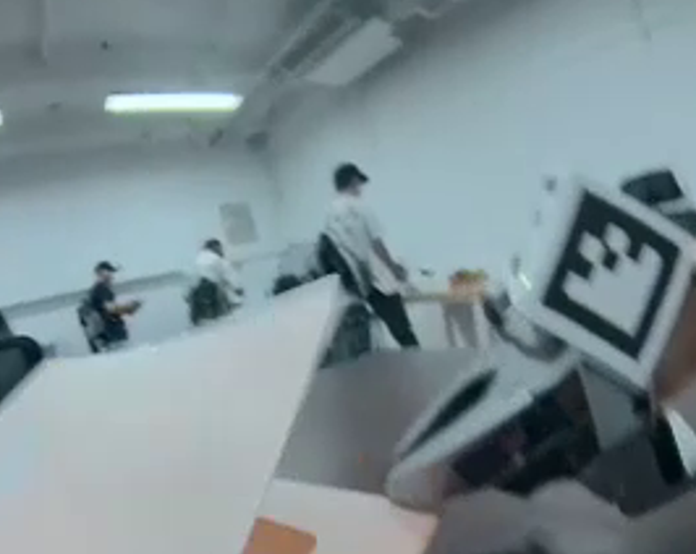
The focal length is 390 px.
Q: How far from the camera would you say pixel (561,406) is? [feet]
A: 0.6 feet
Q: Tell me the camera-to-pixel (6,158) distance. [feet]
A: 10.7 feet
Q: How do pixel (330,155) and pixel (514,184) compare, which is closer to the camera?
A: pixel (514,184)
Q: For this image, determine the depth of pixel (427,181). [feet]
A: 12.8 feet
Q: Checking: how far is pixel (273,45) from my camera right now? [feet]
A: 12.8 feet
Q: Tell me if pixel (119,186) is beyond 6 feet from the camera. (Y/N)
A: Y
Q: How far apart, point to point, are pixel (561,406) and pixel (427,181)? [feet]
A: 12.7 feet
